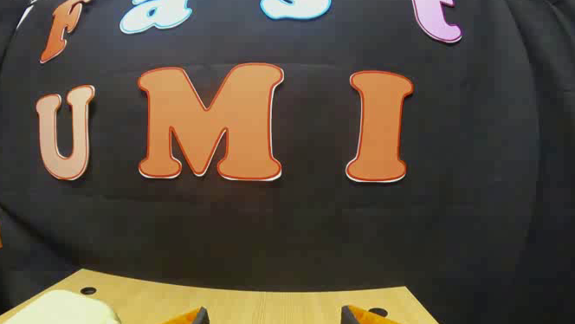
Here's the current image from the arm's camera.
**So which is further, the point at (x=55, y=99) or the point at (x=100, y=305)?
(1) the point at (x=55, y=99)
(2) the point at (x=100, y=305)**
(1)

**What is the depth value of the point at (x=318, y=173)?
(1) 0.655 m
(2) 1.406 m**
(1)

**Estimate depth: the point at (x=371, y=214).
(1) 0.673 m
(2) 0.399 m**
(1)

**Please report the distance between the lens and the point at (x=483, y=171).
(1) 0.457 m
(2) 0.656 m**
(2)

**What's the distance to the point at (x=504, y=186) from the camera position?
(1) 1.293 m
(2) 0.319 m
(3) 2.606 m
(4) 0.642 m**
(4)

